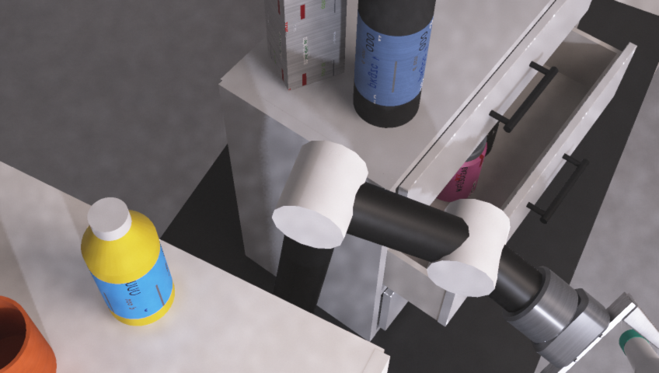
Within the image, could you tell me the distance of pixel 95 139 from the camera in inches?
99.54

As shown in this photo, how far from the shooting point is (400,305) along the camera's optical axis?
1.252m

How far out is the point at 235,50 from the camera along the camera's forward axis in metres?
2.721

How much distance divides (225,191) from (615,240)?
1.364 meters

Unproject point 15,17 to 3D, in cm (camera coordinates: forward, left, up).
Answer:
(278.8, 102.9, 55.3)

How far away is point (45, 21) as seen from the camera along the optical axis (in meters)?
2.780

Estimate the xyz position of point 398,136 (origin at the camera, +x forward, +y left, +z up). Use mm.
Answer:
(948, -77, 56)

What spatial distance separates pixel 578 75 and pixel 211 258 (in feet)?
2.102

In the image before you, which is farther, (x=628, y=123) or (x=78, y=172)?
(x=78, y=172)

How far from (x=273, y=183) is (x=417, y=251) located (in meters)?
0.363

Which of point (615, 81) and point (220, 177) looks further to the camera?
point (220, 177)

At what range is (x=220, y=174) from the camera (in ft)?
4.668

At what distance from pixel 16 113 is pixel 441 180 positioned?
189.5 cm

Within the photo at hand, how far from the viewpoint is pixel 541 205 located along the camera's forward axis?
1.396 m

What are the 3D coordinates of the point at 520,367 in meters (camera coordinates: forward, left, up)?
(1.247, -0.279, -0.265)

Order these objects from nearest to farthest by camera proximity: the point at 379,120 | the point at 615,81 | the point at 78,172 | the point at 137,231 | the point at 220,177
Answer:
the point at 137,231
the point at 379,120
the point at 615,81
the point at 220,177
the point at 78,172

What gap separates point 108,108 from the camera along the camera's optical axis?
2591 millimetres

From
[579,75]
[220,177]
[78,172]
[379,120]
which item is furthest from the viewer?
[78,172]

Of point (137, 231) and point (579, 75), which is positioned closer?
point (137, 231)

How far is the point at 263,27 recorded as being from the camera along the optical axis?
277.4 centimetres

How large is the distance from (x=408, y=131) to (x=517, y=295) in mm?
247

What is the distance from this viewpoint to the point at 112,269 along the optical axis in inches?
25.46

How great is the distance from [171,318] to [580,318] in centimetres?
37.6
